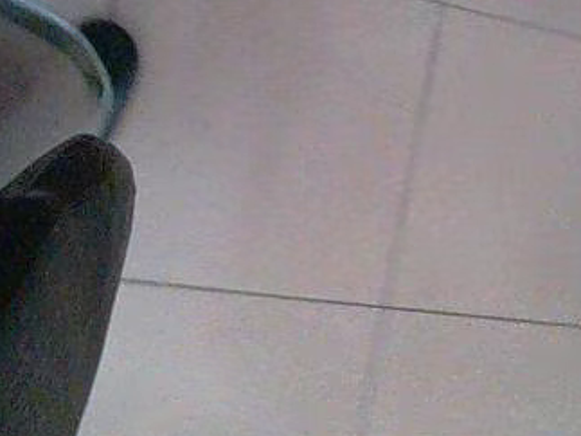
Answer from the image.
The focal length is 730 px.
In the real scene, pixel column 186, row 271 and pixel column 461, row 346 are separated by 28.4 centimeters, point to point.
Pixel column 58, row 426 lies at a distance from pixel column 49, row 202 of about 2.3 centimeters.
Between pixel column 461, row 346 and pixel column 58, row 426, the lens is nearest to pixel column 58, row 426.
Depth-wise, of pixel column 186, row 271 and pixel column 8, row 229, the nearer is pixel column 8, row 229.
Pixel column 92, row 361 lies at a distance from pixel column 286, row 303 of about 60.0 centimeters.
From where the picture was taken, pixel column 286, row 303 is about 68.4 centimeters away.
